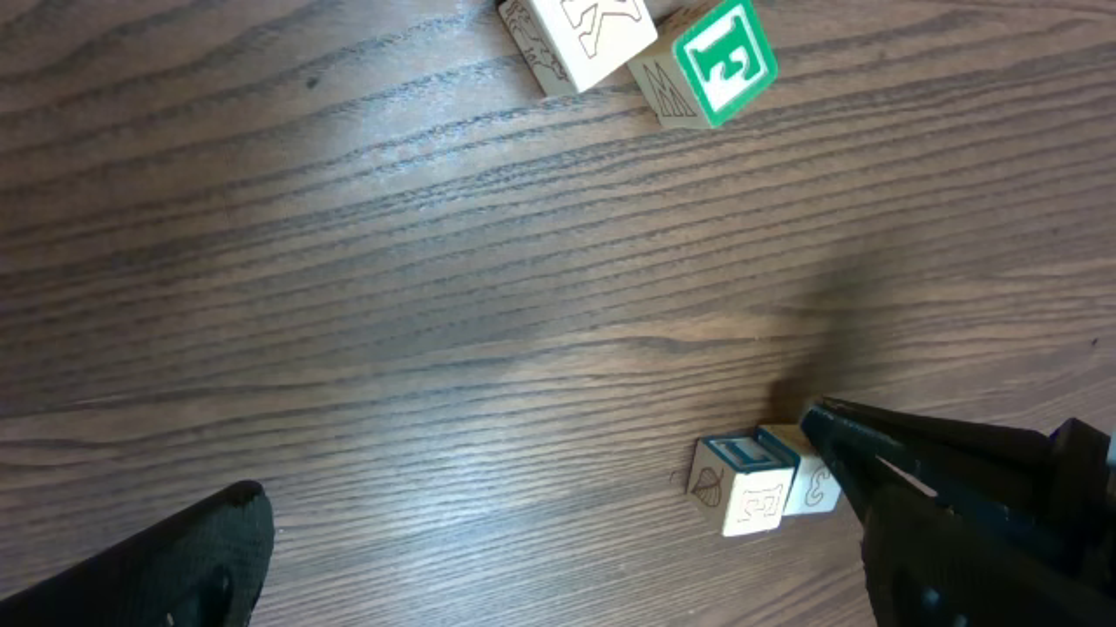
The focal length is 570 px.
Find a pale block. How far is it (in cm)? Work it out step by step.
Location: (815, 490)
Endpoints: (786, 426), (816, 513)
Apparent size = √((816 - 786)² + (513 - 426)²) = 92 px
True size ≈ 3.9 cm
Depth = focal length × true size / apparent size = 570 × 3.9 / 92 = 24.2 cm
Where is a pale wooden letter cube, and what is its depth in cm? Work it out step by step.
Location: (741, 476)
Endpoints: (728, 536), (750, 437)
Apparent size = √((750 - 728)² + (536 - 437)²) = 101 px
True size ≈ 4.3 cm
Depth = focal length × true size / apparent size = 570 × 4.3 / 101 = 24.3 cm
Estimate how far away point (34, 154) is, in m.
0.143
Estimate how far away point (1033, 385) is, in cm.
33.8
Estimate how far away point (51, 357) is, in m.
0.157
